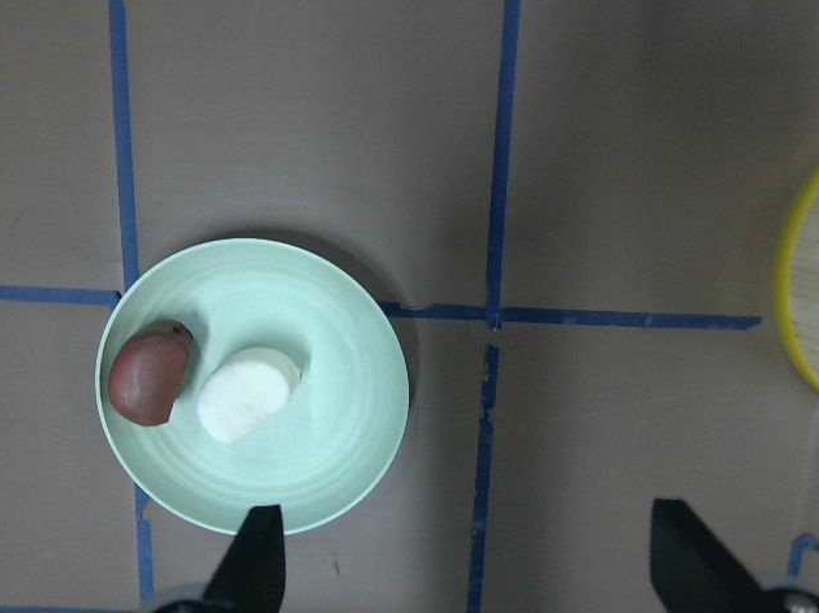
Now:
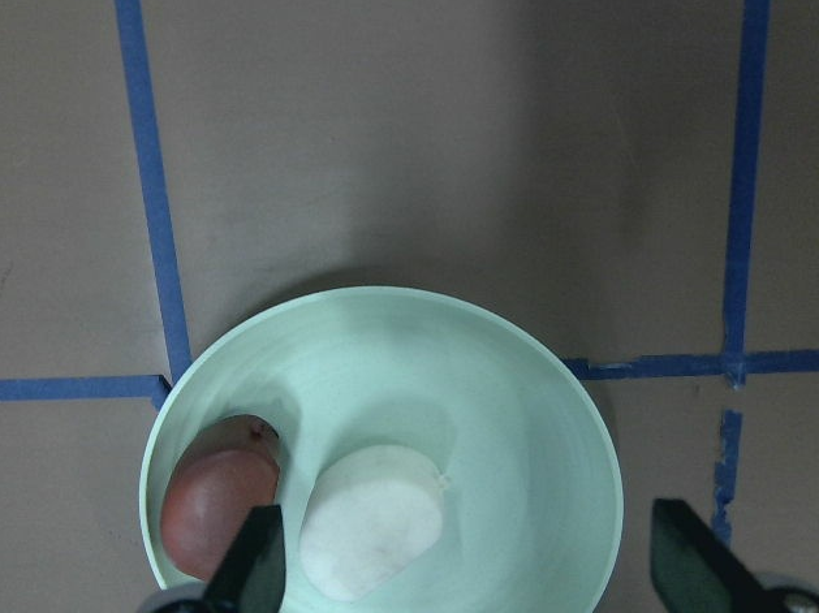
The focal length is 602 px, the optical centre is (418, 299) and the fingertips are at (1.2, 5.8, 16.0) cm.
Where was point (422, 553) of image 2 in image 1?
[276, 412]
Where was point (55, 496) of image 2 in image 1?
[36, 370]
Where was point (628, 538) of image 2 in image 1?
[426, 428]
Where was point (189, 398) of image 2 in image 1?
[134, 305]
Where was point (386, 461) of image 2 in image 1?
[258, 353]
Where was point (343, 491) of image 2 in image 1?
[227, 366]
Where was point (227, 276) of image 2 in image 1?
[167, 228]
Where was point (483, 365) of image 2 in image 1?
[330, 300]
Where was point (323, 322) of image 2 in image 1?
[226, 261]
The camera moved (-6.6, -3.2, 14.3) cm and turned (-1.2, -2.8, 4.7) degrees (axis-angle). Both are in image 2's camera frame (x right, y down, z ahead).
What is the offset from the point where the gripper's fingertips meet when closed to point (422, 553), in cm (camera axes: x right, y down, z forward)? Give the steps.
Same point in image 1: (276, 412)
Lens distortion: small
Without the rotation = (276, 412) rotated by (1.2, 2.8, -4.7) degrees = (316, 408)
Disparity in y = 408 - 553 = -145 px
Pixels from centre = 408 - 299 = 109 px
Depth = (focal length * move down - pixels from centre * move ahead) / disparity = (602 * (-3.2) - 109 * 14.3) / (-145) = (-1926.4 - 1558.7) / (-145) = -3485.1 / (-145) = 24.0 cm
Right of the camera = (x - centre x) * depth / focal length = (422 - 418) * 24.0 / 602 = 0.2 cm
Down from the camera = (y - centre y) * depth / focal length = (553 - 299) * 24.0 / 602 = 10.1 cm
Offset = (right, down, depth) - fingertips = (0.2, 10.1, 24.0) - (1.2, 5.8, 16.0) = (-1.0, 4.3, 8.0) cm
Between the fingers? no
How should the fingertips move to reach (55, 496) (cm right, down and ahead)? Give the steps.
Same point in image 1: (36, 370)
Lens distortion: small
Without the rotation = (36, 370) rotated by (1.2, 2.8, -4.7) degrees = (83, 384)
Disparity in y = 384 - 496 = -112 px
Pixels from centre = 384 - 299 = 85 px
Depth = (focal length * move down - pixels from centre * move ahead) / disparity = (602 * (-3.2) - 85 * 14.3) / (-112) = (-1926.4 - 1215.5) / (-112) = -3141.9 / (-112) = 28.1 cm
Right of the camera = (x - centre x) * depth / focal length = (55 - 418) * 28.1 / 602 = -16.9 cm
Down from the camera = (y - centre y) * depth / focal length = (496 - 299) * 28.1 / 602 = 9.2 cm
Offset = (right, down, depth) - fingertips = (-16.9, 9.2, 28.1) - (1.2, 5.8, 16.0) = (-18.1, 3.4, 12.1) cm
Between the fingers? no
